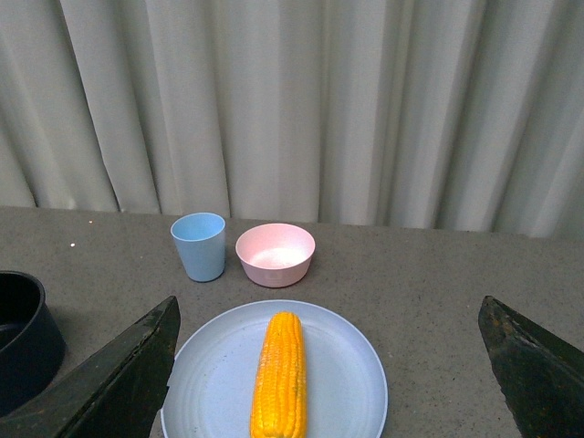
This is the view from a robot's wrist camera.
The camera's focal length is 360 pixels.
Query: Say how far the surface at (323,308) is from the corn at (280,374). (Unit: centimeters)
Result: Just about 12.4 centimeters.
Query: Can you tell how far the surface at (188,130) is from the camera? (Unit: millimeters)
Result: It's 610 millimeters away.
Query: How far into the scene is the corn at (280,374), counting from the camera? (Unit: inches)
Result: 13.7 inches, roughly.
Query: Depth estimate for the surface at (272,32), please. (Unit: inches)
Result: Close to 20.6 inches.
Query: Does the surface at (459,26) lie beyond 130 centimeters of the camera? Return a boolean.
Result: False
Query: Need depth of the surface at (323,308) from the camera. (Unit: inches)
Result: Approximately 17.8 inches.
